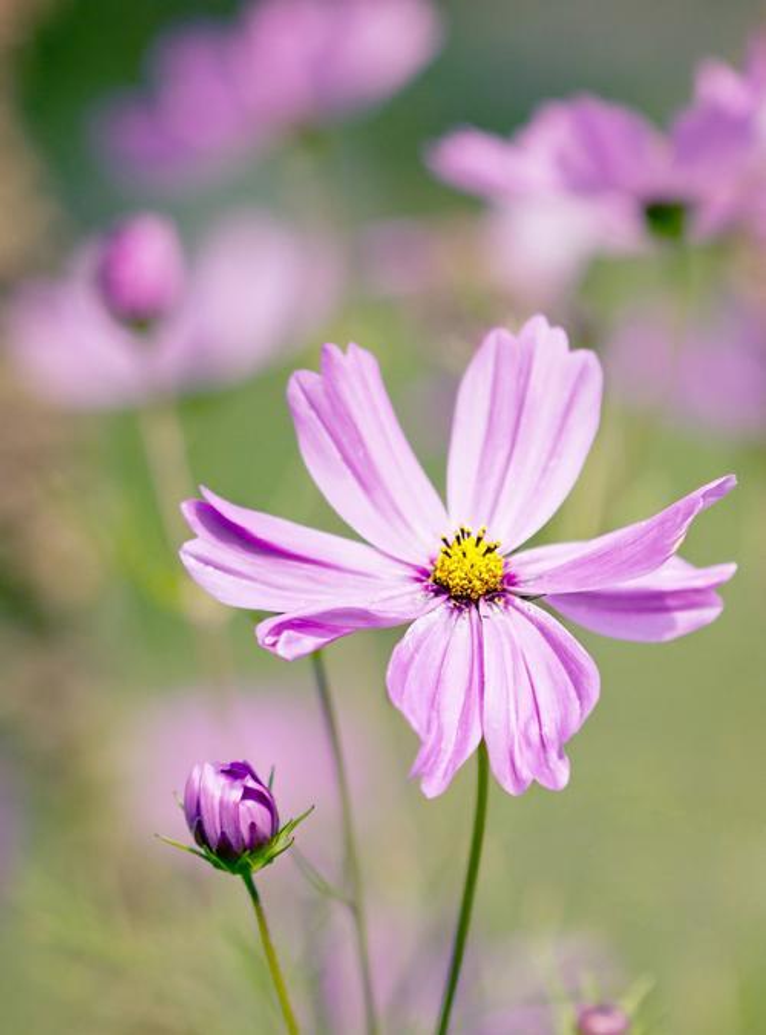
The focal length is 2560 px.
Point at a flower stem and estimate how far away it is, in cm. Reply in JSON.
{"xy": [468, 888], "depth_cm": 31.8}
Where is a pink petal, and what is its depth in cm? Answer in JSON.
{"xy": [279, 561], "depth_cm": 34.2}
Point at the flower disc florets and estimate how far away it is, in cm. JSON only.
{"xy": [469, 565], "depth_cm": 35.2}
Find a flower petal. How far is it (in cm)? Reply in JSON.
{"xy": [521, 430], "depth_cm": 35.6}
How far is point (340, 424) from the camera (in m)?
0.352
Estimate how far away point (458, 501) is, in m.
0.363
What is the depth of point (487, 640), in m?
0.338
